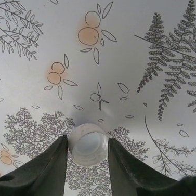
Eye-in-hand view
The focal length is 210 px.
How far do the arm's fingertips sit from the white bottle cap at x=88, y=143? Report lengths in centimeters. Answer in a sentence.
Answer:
The white bottle cap at x=88, y=143 is located 0.4 centimeters from the end effector's fingertips.
